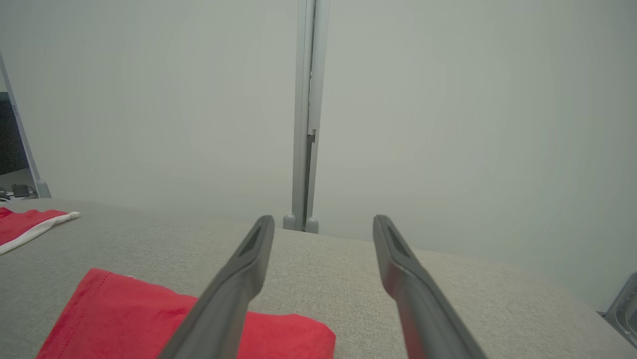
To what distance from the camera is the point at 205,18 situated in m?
0.60

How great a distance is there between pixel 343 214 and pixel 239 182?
0.33 metres

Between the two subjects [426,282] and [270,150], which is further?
[270,150]

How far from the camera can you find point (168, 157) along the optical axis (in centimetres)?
75.1

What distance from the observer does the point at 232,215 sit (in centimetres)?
78.8

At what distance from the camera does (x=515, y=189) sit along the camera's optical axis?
24.14 inches

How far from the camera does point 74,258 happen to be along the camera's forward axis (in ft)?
0.98

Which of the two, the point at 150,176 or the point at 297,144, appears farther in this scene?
the point at 150,176

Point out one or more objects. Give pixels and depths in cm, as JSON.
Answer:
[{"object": "folded garment", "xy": [149, 318], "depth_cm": 20.0}]

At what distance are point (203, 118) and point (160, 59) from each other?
18.3cm

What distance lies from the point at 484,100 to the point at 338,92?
1.112 ft

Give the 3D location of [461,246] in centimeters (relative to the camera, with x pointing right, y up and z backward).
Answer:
(40.3, -13.4, -69.5)

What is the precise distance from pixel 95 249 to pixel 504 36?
2.729 ft

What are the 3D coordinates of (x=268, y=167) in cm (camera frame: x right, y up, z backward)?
(-14.6, 9.1, -71.4)

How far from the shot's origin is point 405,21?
0.53 meters

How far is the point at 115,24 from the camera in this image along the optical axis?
24.88 inches

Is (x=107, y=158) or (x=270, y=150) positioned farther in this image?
(x=107, y=158)

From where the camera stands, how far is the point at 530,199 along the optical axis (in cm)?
61.4
